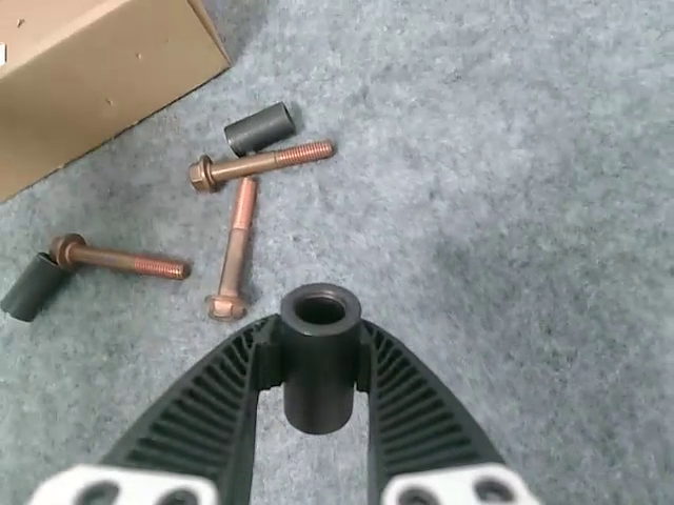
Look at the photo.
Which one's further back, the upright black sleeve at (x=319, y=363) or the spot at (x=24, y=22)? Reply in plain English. My answer is the spot at (x=24, y=22).
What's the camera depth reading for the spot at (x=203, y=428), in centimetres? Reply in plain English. Its depth is about 8.8 cm.
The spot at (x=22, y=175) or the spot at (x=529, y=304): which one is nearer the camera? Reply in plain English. That's the spot at (x=529, y=304).
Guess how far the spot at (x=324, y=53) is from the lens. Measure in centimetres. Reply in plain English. Close to 27.4 cm.
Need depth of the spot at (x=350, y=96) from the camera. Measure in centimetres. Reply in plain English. It's roughly 26.2 cm from the lens.
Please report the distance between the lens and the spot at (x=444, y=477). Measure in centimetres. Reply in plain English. I'd estimate 7.6 cm.
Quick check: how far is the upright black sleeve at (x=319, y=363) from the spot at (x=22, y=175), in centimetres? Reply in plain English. Approximately 25.6 cm.
